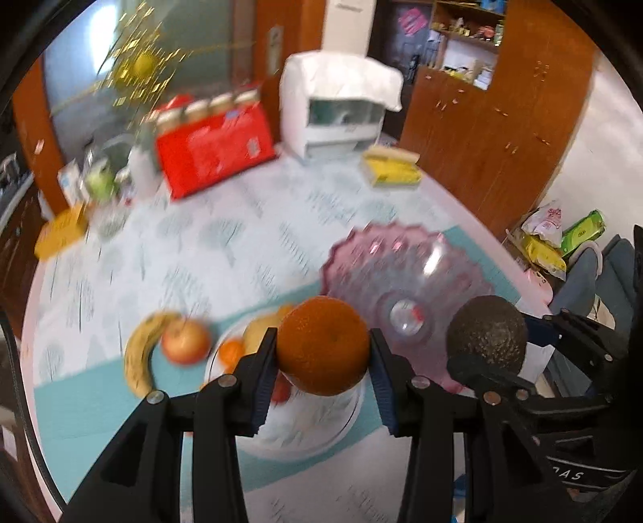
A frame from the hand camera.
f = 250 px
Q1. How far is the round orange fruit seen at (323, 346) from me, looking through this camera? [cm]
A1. 9.5

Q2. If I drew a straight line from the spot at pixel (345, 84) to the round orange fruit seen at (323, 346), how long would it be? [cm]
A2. 56.3

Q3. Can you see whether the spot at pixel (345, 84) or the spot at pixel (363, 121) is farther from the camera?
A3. spot at pixel (363, 121)

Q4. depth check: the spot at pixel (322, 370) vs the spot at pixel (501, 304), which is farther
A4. spot at pixel (501, 304)

